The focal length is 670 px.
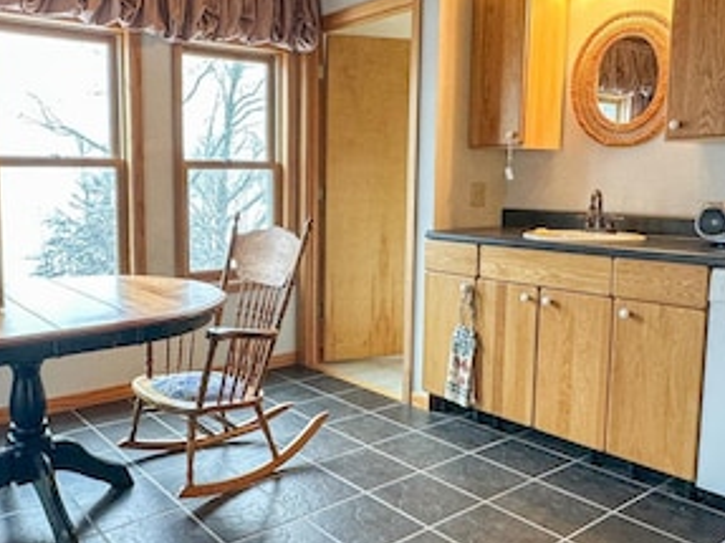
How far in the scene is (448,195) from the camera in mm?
3381

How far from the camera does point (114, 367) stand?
3.36 m

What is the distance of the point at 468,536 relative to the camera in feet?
7.30

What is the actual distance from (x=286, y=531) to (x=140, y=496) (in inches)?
22.5

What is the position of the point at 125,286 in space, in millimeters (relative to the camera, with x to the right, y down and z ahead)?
(-894, 56, 2404)

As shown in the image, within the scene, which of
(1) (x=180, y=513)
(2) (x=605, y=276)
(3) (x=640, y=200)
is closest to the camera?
(1) (x=180, y=513)

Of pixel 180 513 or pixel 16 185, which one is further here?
pixel 16 185

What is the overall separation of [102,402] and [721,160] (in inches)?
118

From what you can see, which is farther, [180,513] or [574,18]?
[574,18]

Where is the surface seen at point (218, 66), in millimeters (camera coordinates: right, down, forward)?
(-819, -1149, 3644)

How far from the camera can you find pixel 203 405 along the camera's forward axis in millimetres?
2260

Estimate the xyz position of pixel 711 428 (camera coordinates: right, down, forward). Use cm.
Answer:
(115, 52, 249)

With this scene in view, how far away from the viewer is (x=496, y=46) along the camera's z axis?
322 centimetres

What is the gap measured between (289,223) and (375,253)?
25.3 inches

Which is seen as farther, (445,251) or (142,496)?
(445,251)

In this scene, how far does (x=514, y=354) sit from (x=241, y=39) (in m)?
2.09

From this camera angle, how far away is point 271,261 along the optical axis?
270 cm

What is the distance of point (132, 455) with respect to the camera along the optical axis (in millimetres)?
2677

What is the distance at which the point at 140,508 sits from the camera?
2248 mm

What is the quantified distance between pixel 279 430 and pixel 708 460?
1625 millimetres

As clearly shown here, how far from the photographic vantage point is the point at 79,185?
316 centimetres

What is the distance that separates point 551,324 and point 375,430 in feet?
2.94

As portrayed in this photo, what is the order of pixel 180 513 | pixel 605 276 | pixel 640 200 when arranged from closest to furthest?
pixel 180 513 < pixel 605 276 < pixel 640 200
